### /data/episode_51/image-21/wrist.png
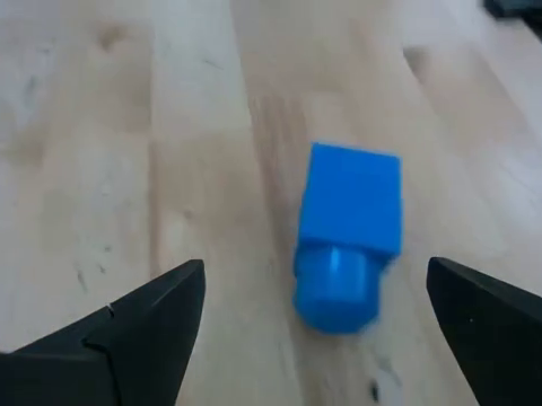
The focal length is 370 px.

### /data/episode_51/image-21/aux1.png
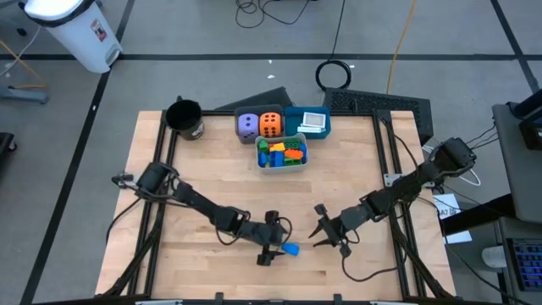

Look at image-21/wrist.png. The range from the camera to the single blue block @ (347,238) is 112 millimetres.
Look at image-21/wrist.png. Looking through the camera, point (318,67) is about 202 millimetres away.
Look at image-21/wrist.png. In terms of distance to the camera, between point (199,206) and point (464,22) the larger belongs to point (464,22).
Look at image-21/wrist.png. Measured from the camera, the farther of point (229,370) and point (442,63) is point (442,63).
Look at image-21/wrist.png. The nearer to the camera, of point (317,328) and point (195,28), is point (317,328).
